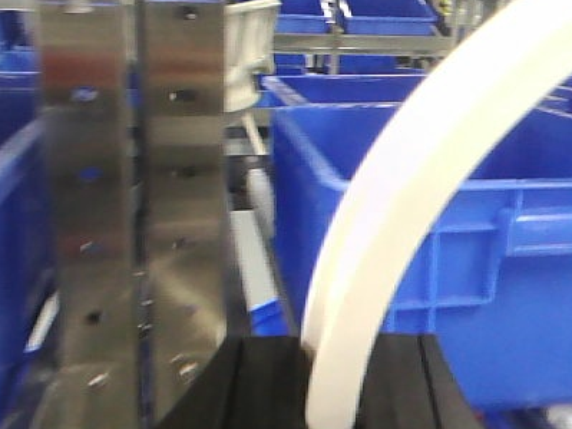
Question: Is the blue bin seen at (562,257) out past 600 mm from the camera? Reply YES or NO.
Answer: NO

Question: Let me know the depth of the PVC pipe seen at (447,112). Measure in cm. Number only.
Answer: 9.3

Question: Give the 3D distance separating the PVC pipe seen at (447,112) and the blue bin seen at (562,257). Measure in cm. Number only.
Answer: 37.6

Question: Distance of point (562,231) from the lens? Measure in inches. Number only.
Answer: 17.8

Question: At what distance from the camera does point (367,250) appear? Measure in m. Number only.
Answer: 0.096

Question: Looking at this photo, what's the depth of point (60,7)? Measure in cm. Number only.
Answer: 37.9

